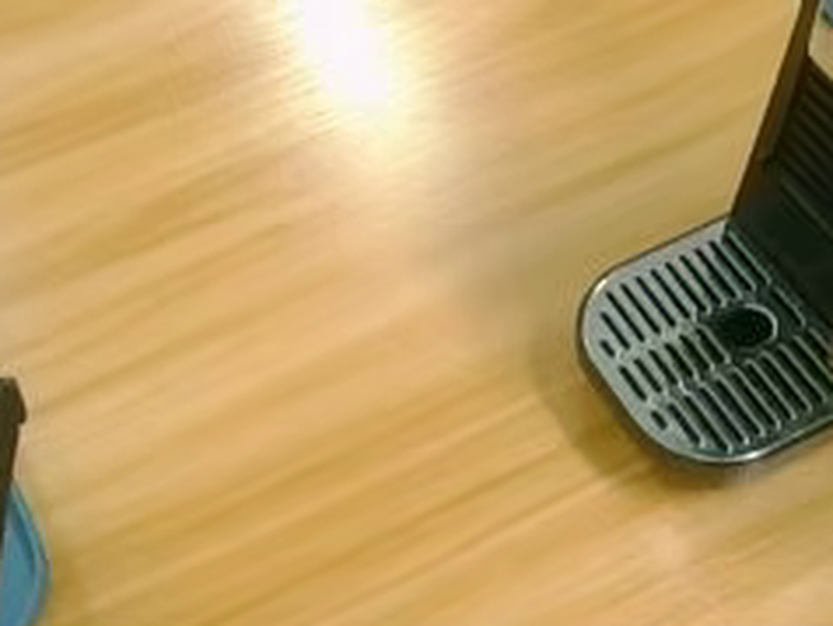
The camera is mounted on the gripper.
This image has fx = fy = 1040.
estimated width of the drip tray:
7.4 cm
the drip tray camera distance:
33.7 cm
